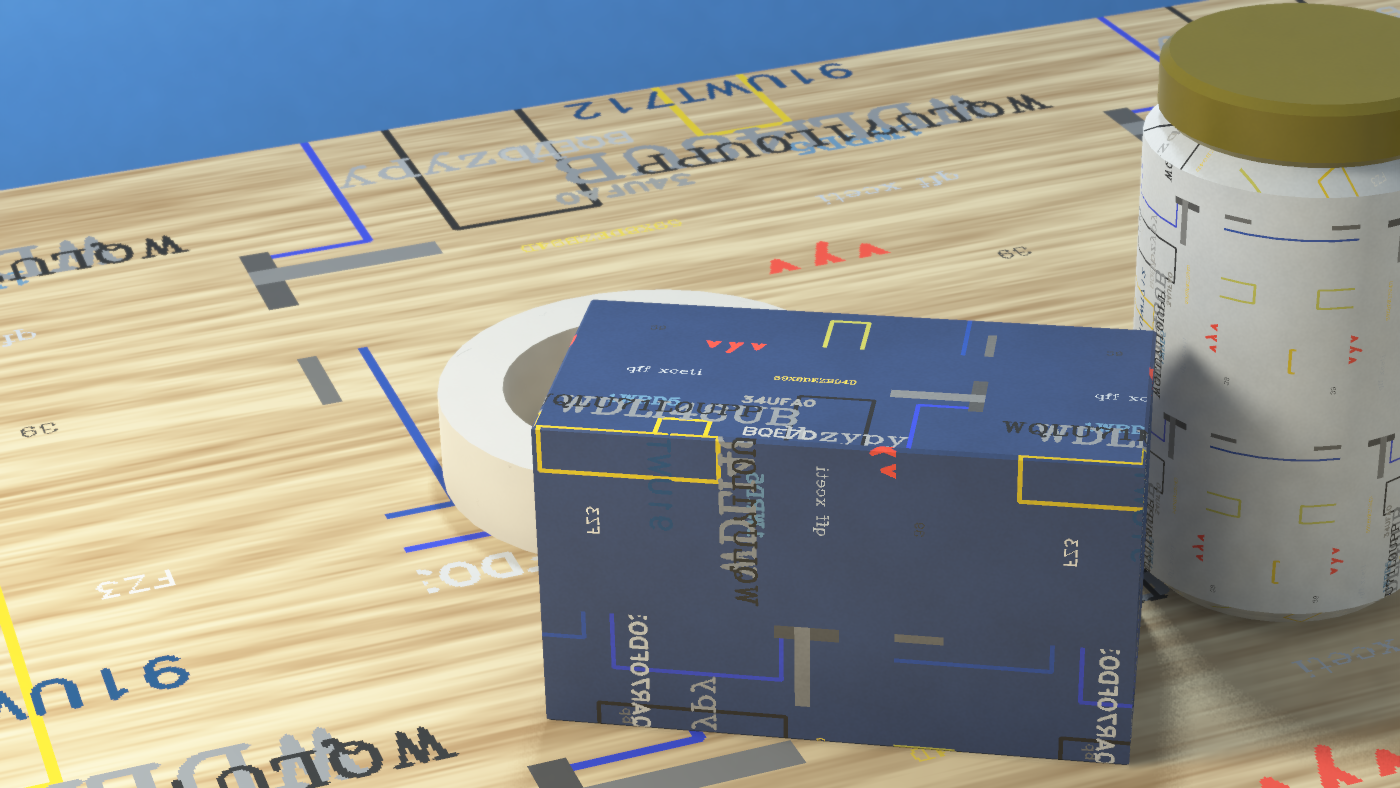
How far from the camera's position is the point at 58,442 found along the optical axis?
81.4 cm

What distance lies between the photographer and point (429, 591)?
0.741 meters

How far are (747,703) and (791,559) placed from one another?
0.130 feet

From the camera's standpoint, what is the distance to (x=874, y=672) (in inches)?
26.31

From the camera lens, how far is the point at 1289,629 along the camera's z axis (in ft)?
2.354

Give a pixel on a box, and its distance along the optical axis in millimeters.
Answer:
[846,528], 652 millimeters

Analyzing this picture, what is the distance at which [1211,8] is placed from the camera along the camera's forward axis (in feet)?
3.574

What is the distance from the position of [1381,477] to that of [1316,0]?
1.414 feet

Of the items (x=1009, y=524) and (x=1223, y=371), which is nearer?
(x=1009, y=524)

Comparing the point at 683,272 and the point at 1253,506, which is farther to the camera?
the point at 683,272

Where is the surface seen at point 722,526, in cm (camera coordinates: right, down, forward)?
(0.5, 2.9, 65.8)

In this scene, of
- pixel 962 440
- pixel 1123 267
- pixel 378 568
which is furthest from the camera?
pixel 1123 267

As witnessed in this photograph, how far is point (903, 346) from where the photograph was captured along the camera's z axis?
26.94 inches

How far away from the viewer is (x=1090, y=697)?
66.2cm

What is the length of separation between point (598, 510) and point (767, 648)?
4.9 centimetres

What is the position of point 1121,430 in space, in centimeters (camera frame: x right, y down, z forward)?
(9.0, 0.8, 64.7)

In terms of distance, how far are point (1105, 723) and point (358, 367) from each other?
274 mm

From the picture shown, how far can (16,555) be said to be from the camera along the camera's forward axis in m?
0.761
